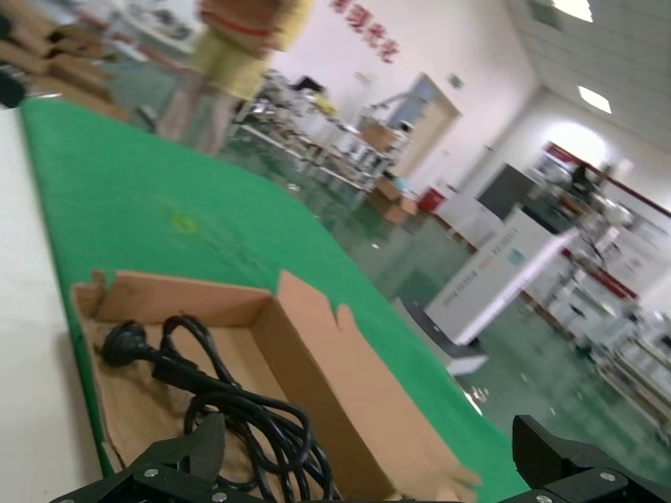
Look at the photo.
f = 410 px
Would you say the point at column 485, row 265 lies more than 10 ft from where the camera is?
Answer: No.
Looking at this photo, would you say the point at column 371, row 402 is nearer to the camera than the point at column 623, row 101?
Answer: Yes.
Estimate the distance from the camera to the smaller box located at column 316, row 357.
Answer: About 1.4 ft.
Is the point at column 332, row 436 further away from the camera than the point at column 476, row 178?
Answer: No.
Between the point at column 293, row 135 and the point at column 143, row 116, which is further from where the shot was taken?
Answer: The point at column 293, row 135.
